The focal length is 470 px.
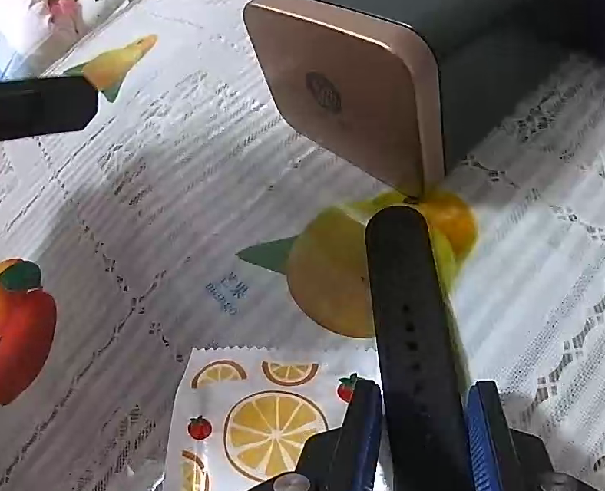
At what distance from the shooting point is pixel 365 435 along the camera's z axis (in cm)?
9.2

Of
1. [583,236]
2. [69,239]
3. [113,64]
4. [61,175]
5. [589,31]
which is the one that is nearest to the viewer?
[583,236]

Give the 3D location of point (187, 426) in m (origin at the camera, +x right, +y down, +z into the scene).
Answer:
(-0.038, 0.055, 0.138)

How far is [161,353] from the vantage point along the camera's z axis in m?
0.157

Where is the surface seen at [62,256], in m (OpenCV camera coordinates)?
(-0.114, 0.003, 0.201)

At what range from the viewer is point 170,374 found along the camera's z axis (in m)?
0.151

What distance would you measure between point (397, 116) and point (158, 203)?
111 millimetres

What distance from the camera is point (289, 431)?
127mm

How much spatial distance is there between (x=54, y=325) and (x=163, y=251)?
6.1 centimetres

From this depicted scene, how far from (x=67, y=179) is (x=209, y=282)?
127 millimetres

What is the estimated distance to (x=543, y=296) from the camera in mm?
127

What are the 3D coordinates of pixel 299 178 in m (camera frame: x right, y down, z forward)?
(-0.001, -0.026, 0.181)

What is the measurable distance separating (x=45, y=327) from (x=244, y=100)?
0.136 meters

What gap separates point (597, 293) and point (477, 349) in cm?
4.2

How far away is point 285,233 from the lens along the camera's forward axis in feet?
0.551

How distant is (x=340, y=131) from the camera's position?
166mm

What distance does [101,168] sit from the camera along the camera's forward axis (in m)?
0.226

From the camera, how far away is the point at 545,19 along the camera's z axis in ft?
0.461

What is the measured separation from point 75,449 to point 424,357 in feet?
0.423

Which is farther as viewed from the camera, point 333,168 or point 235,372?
point 333,168

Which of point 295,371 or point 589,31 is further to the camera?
point 589,31

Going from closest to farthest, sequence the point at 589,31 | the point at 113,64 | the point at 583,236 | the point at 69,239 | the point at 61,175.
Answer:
the point at 583,236, the point at 589,31, the point at 69,239, the point at 61,175, the point at 113,64

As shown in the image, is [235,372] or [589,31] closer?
[235,372]
